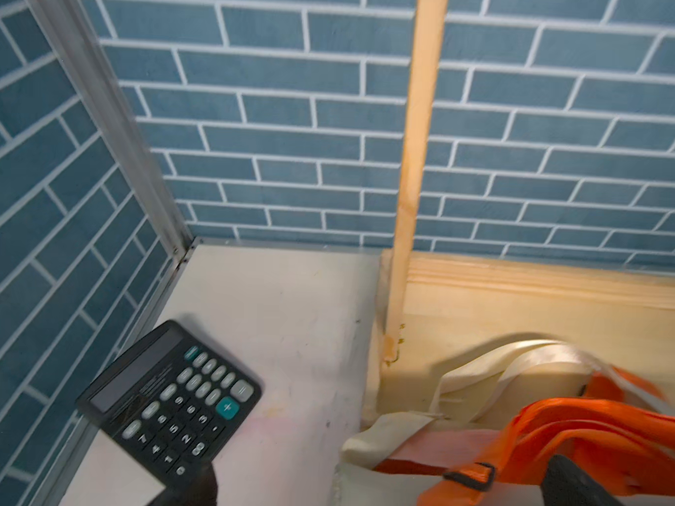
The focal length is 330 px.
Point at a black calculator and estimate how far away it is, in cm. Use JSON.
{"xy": [171, 398], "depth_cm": 35.1}
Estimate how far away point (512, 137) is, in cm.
41.8
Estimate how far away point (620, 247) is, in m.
0.551
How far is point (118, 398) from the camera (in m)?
0.341
